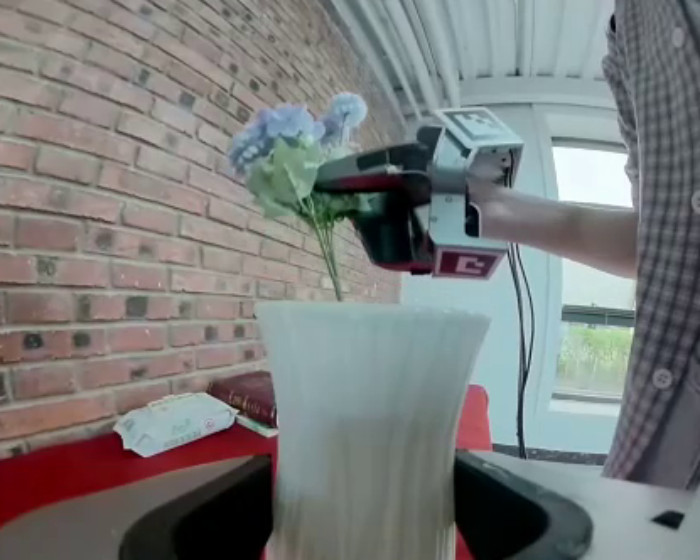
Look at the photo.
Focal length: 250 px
Prompt: Point to a vase, then give the depth in cm. Answer in JSON.
Response: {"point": [363, 495], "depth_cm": 6}

Prompt: Is there a dark red book in this image? Answer in JSON.
Response: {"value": true}

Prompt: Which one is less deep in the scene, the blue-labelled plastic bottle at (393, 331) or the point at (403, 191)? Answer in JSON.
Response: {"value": null}

